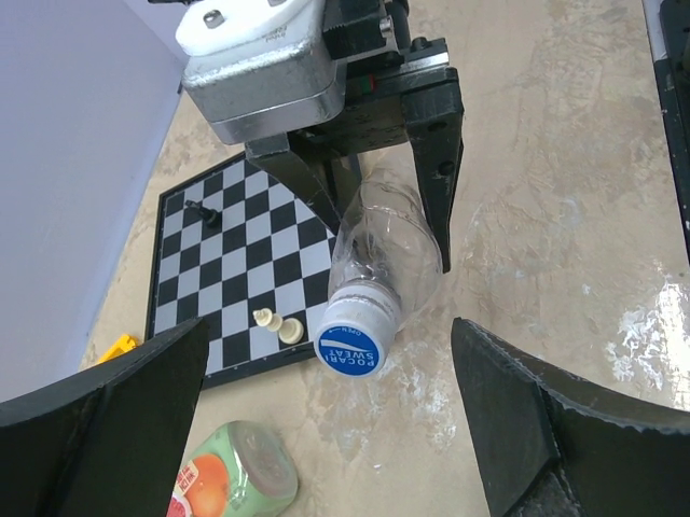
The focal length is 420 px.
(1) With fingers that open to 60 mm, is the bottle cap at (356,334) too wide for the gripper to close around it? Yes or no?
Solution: No.
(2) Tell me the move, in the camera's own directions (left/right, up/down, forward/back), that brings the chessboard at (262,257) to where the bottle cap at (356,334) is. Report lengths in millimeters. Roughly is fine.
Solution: 105 mm right, 32 mm down, 328 mm back.
